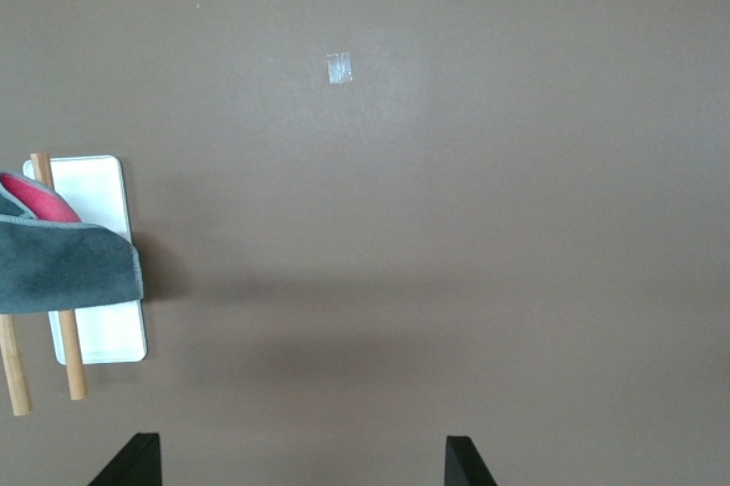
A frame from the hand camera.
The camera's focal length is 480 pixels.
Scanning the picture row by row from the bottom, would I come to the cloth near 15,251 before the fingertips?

No.

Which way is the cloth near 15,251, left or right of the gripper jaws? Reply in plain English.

To center on the cloth near 15,251, the arm must translate left.

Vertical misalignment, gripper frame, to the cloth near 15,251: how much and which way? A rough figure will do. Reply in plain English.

The gripper's vertical error to the cloth near 15,251, expressed in its own frame, is 50 mm up.

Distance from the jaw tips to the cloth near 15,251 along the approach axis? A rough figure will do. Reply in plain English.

Along where the gripper points, the separation between its tips and the cloth near 15,251 is 256 mm.

